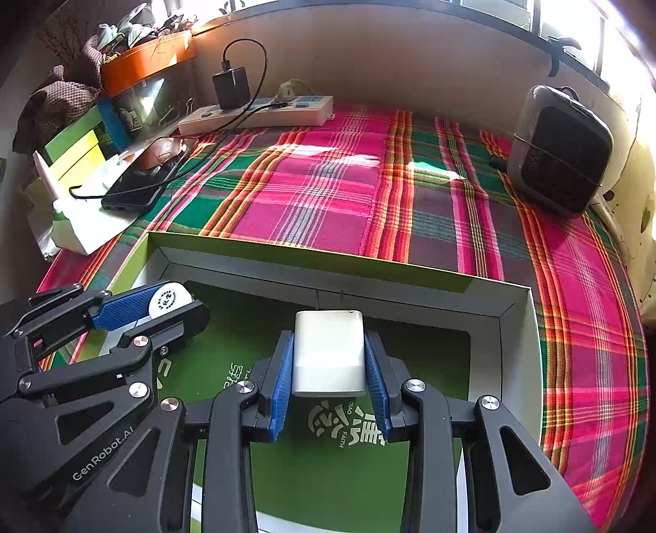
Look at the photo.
Estimate the camera's range to the surface at 408,408. I need it in centimetres.
Answer: The camera sees the surface at 408,408 at a depth of 7.1 cm.
Range to the surface at 356,292? I need it in centimetres.
Answer: Measured from the camera, the surface at 356,292 is 13.4 cm away.
Say how much deeper the surface at 493,390 sits than the surface at 203,404. I need it in centimetres.
Answer: The camera's distance to the surface at 493,390 is greater than its distance to the surface at 203,404 by 3.5 cm.
